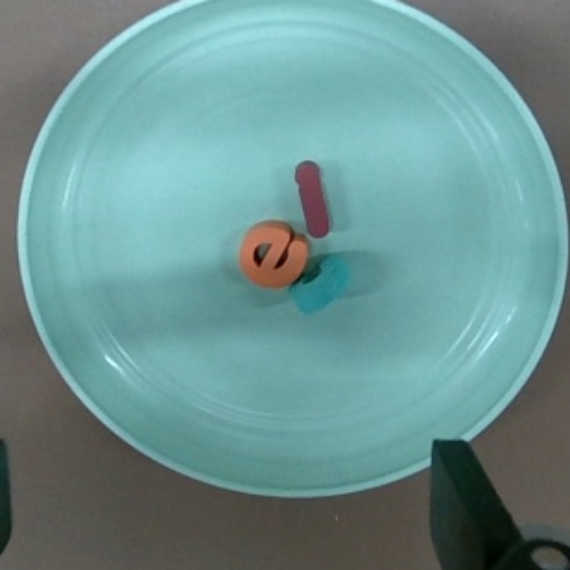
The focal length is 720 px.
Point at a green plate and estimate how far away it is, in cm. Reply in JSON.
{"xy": [98, 142], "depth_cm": 26.3}
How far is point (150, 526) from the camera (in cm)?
32.2
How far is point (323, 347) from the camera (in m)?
0.286
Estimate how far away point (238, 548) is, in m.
0.322
